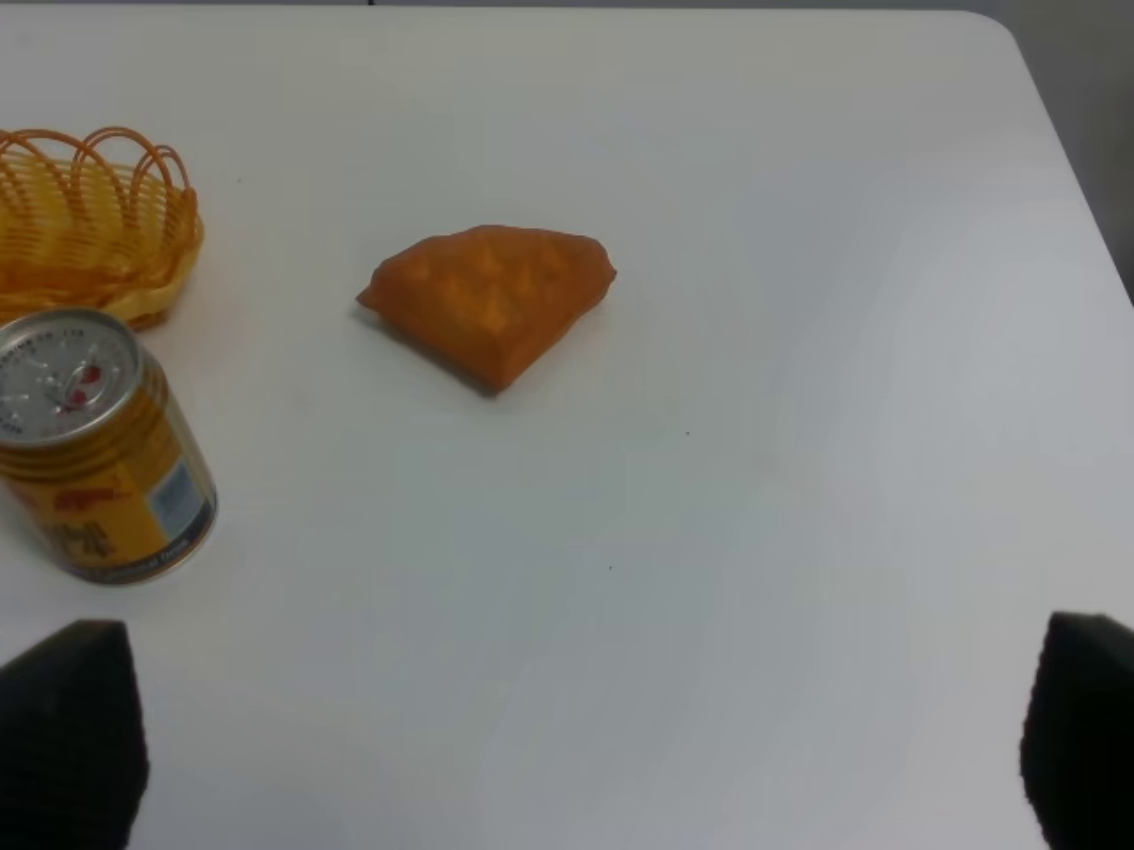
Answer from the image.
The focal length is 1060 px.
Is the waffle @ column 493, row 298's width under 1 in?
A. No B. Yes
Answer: A. No
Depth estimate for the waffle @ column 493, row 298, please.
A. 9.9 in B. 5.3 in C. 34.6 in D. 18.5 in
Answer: D. 18.5 in
